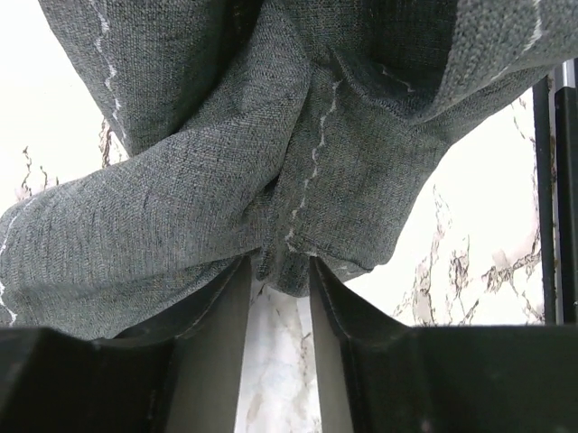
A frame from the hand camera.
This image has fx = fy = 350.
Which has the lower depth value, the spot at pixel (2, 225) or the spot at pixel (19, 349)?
The spot at pixel (19, 349).
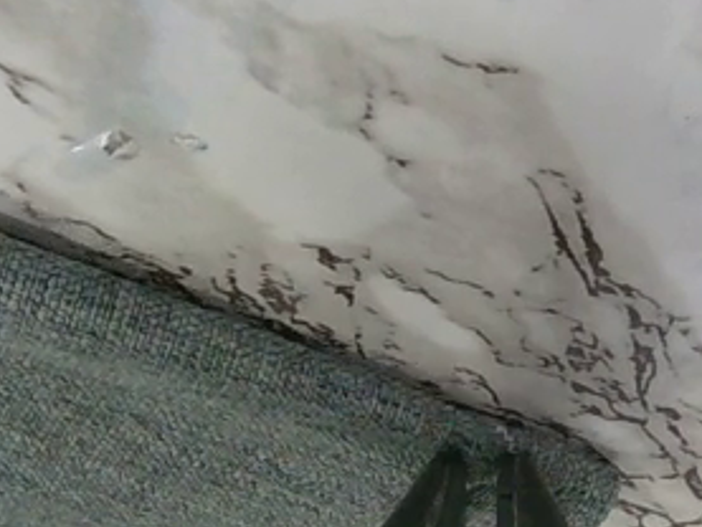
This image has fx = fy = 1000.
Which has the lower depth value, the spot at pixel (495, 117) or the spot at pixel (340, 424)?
The spot at pixel (495, 117).
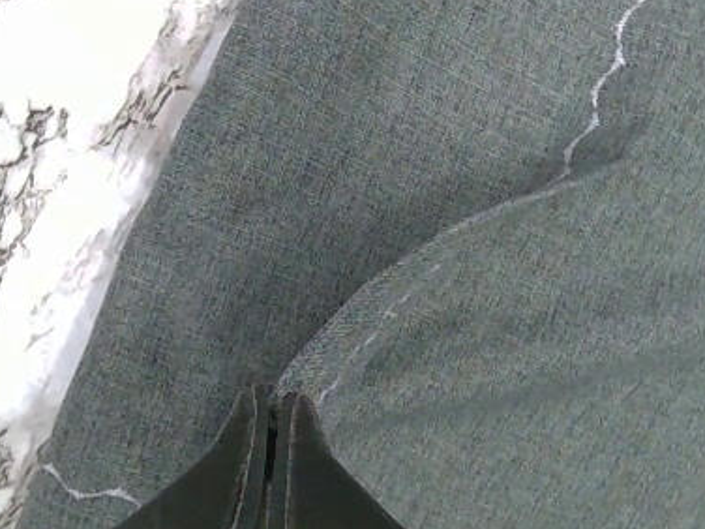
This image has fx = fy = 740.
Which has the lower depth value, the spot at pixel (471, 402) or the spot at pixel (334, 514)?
The spot at pixel (334, 514).
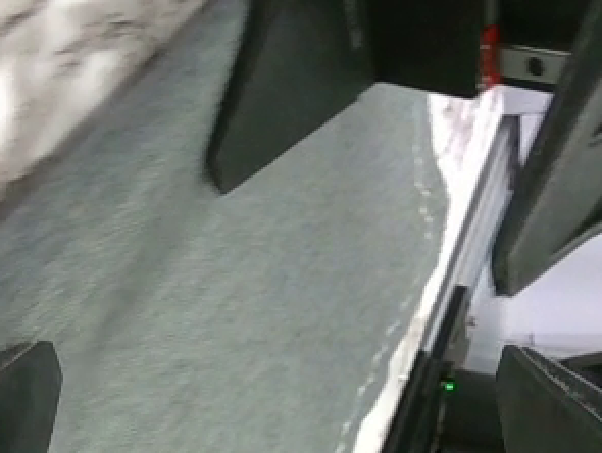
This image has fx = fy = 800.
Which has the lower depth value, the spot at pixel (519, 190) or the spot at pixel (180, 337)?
The spot at pixel (519, 190).
